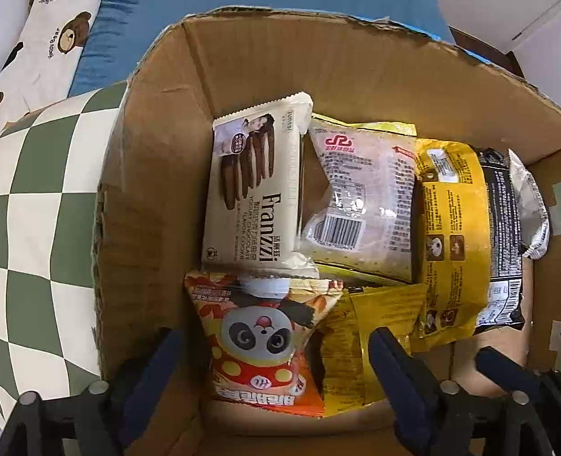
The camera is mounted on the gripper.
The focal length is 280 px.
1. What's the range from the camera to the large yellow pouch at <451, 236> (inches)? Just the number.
6.1
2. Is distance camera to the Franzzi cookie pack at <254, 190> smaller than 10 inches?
yes
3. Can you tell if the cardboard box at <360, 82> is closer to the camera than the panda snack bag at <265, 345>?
no
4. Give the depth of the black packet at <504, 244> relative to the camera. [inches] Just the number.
5.9
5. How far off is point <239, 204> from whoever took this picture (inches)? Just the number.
5.9
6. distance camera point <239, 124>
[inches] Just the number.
6.4
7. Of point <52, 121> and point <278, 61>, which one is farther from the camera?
point <52, 121>
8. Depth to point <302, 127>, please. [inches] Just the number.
5.9
